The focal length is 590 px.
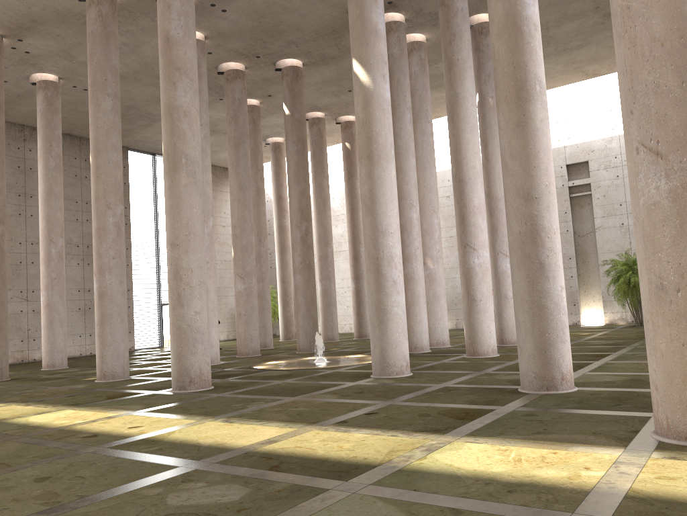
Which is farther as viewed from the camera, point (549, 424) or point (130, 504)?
point (549, 424)

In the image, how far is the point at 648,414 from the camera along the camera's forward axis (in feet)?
22.9

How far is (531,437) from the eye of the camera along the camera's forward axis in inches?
246

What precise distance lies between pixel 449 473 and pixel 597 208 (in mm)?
24125

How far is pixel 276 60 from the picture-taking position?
21.5m

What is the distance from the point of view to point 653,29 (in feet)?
19.1

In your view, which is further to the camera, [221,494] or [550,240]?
[550,240]

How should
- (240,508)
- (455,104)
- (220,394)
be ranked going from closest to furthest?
(240,508), (220,394), (455,104)

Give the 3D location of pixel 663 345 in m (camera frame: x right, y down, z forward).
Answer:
(3.08, 0.84, 5.73)

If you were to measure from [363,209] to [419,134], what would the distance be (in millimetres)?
8128

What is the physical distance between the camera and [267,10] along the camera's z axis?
17.9 meters

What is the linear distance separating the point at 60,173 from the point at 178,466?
60.4 feet

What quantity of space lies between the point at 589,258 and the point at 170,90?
68.5 ft

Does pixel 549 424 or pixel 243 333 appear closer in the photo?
pixel 549 424

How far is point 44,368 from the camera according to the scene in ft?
67.4

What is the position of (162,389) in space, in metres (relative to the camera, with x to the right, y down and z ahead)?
(-3.86, 2.79, 12.65)

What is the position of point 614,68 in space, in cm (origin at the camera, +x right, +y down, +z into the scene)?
(1109, -775, 2432)

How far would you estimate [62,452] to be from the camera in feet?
22.9

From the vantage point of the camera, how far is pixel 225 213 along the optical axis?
119 ft

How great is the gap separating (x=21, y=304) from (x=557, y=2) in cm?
2395

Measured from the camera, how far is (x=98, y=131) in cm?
1560

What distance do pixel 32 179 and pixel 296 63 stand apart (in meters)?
13.6

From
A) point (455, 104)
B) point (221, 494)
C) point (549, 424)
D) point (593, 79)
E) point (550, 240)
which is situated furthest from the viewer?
point (593, 79)
